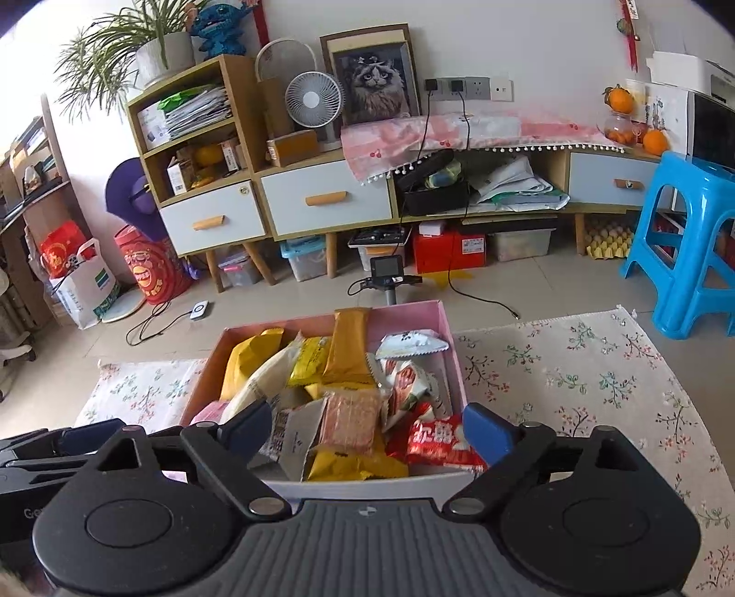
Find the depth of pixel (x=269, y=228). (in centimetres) 100.5cm
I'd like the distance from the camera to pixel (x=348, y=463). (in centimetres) 22.5cm
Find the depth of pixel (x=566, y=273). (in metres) 0.961m
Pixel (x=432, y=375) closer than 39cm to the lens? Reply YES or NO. YES
